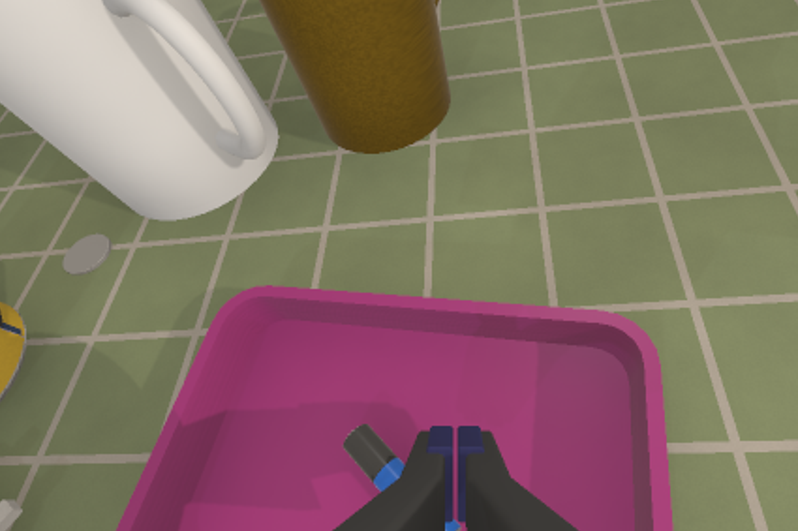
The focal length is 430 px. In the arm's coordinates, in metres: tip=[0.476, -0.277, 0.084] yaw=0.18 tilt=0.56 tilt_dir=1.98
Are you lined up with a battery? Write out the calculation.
Battery: pixel (385, 470)
Where the gripper would land: (463, 466)
Offset right in the picture: about -0.023 m
Offset up in the picture: about -0.002 m
Picture right, in the arm's axes = (cos(yaw), sin(yaw)) = (cos(0.18), sin(0.18)) = (0.984, 0.179)
Picture up, in the arm's axes = (-sin(yaw), cos(yaw)) = (-0.179, 0.984)
Move = offset right * picture right + offset up * picture up = -0.023 * (0.984, 0.179) + (-0.002) * (-0.179, 0.984) = (-0.022, -0.006) m
Target = tip + move = (0.476, -0.277) + (-0.022, -0.006) = (0.454, -0.283) m
Length of the move = sqrt((-0.022)^2 + (-0.006)^2) = 0.023 m
Lined up (within 0.02 m)? 0.023 >= 0.02, so no
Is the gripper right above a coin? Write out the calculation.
Coin: pixel (87, 254)
Where the gripper would land: (463, 466)
Offset right in the picture: about -0.185 m
Offset up in the picture: about 0.101 m
Picture right, in the arm's axes = (cos(yaw), sin(yaw)) = (cos(0.18), sin(0.18)) = (0.984, 0.179)
Picture up, in the arm's axes = (-sin(yaw), cos(yaw)) = (-0.179, 0.984)
Move = offset right * picture right + offset up * picture up = -0.185 * (0.984, 0.179) + 0.101 * (-0.179, 0.984) = (-0.200, 0.066) m
Target = tip + move = (0.476, -0.277) + (-0.200, 0.066) = (0.276, -0.211) m
Length of the move = sqrt((-0.200)^2 + 0.066^2) = 0.211 m
Lined up (within 0.02 m)? 0.211 >= 0.02, so no
